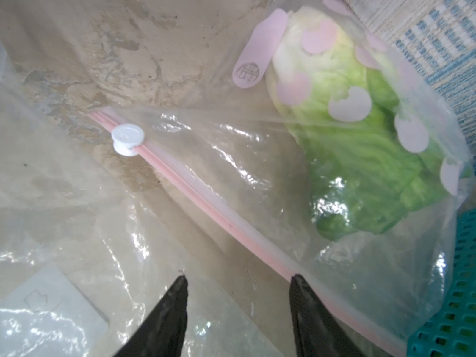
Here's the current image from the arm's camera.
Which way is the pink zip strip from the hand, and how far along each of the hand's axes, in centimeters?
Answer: 10.3 cm to the left, 5.8 cm up, 9.1 cm forward
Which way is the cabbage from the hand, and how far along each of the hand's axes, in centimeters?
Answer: 9.2 cm to the right, 2.2 cm up, 6.2 cm forward
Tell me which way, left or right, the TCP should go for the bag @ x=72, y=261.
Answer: Left
